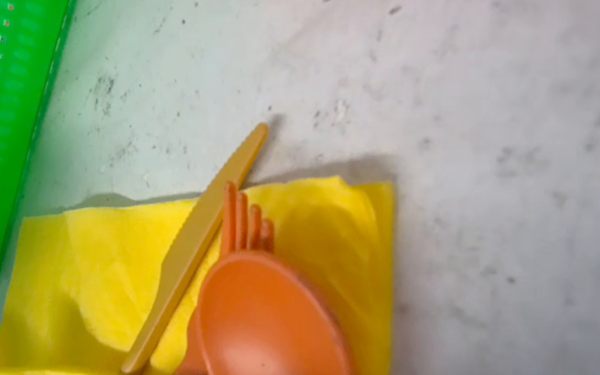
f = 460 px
distance from camera to pixel (557, 179) (cm) = 8.1
distance from camera to pixel (509, 354) (cm) = 7.9
distance from camera to pixel (571, 111) (cm) = 8.2
distance from camera to pixel (377, 167) (cm) = 10.1
distance from camera to pixel (182, 100) (cm) = 15.0
distance from camera to pixel (160, 261) (cm) = 13.7
pixel (160, 261) distance from pixel (509, 354) (cm) = 9.6
